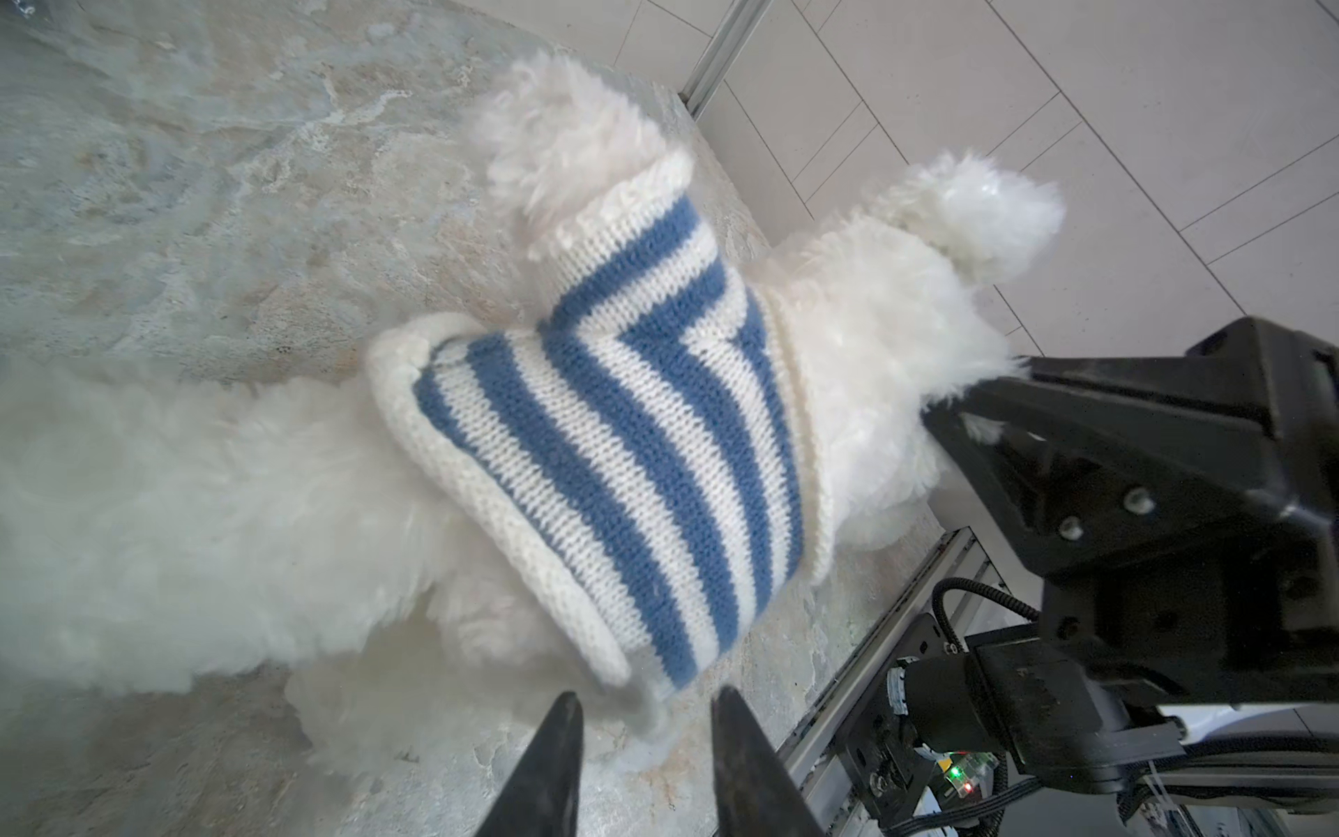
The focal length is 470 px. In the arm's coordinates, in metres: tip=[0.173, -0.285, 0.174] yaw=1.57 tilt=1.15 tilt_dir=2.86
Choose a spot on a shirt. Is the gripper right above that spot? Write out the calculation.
Shirt: at (616, 448)
Going straight down, the gripper lands at: (441, 762)
Error right in the picture ~ -0.018 m (measured parallel to the ground, though from here the point appears right of the landing spot)
Error up in the picture ~ 0.044 m
Picture right, in the arm's axes = (cos(yaw), sin(yaw)) = (cos(1.57), sin(1.57)) = (0.001, 1.000)
Picture up, in the arm's axes = (-sin(yaw), cos(yaw)) = (-1.000, 0.001)
Move = error right * picture right + error up * picture up = -0.018 * (0.001, 1.000) + 0.044 * (-1.000, 0.001) = (-0.044, -0.018) m
Goal = tip + move = (0.173, -0.285) + (-0.044, -0.018) = (0.129, -0.303) m
Distance to move = sqrt((-0.044)**2 + (-0.018)**2) = 0.048 m
Lined up (within 0.02 m)? 0.048 >= 0.02, so no
